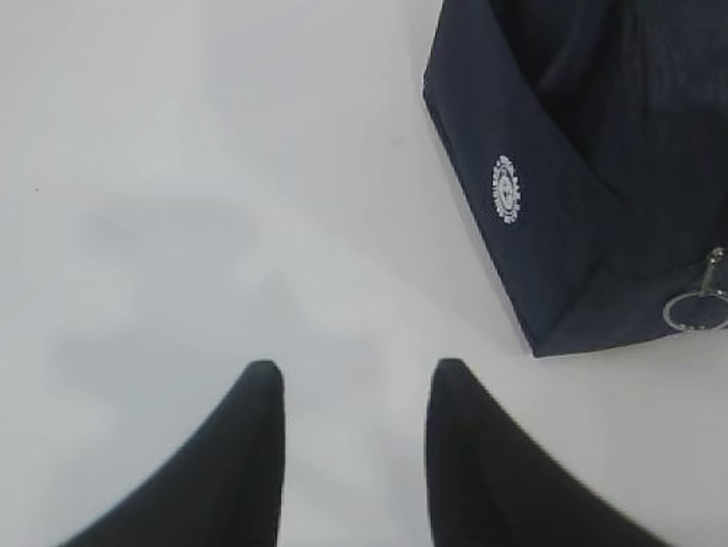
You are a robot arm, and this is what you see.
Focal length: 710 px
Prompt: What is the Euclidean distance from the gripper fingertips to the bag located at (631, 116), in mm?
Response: Around 173 mm, I'd say.

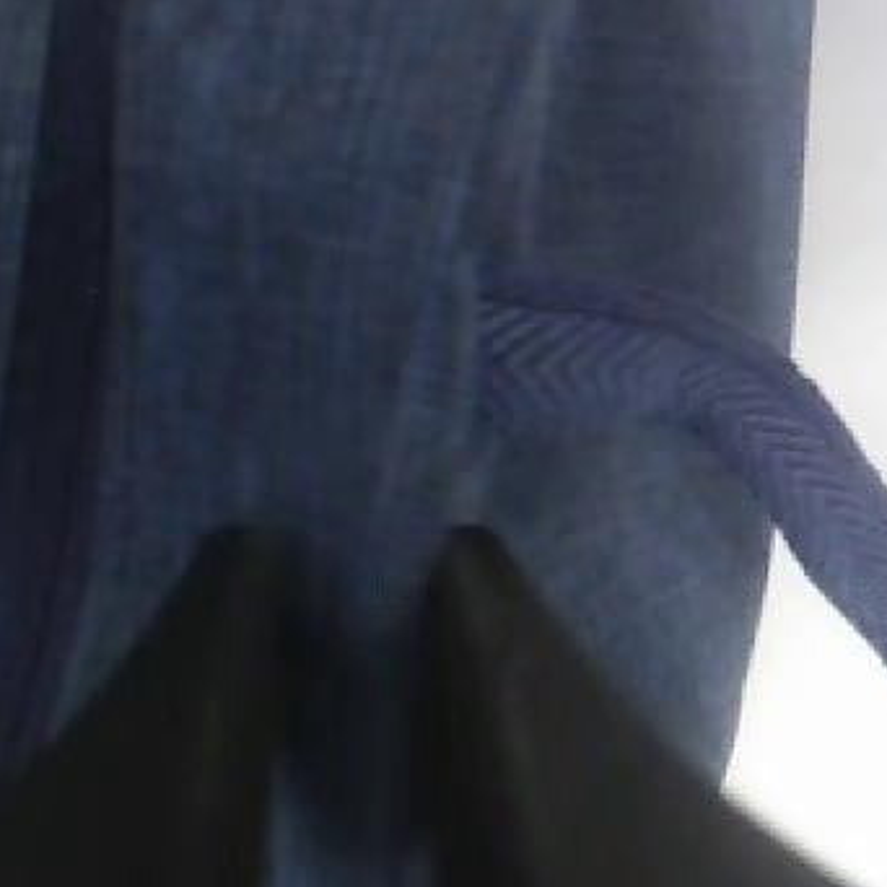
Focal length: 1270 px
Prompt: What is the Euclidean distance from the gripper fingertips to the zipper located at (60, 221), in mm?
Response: Around 47 mm, I'd say.

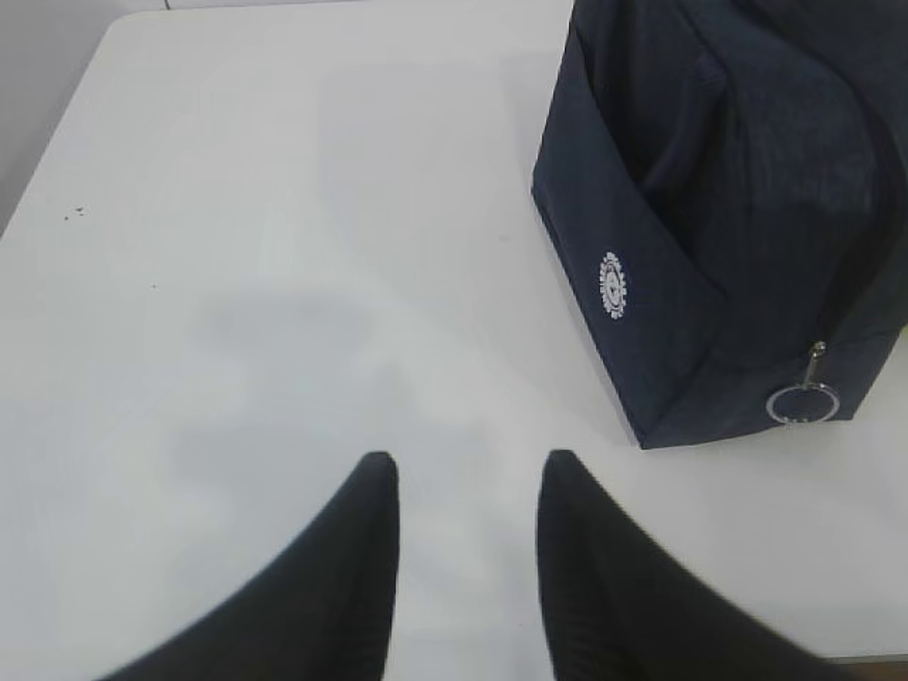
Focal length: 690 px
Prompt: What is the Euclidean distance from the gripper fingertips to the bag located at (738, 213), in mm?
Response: Around 172 mm, I'd say.

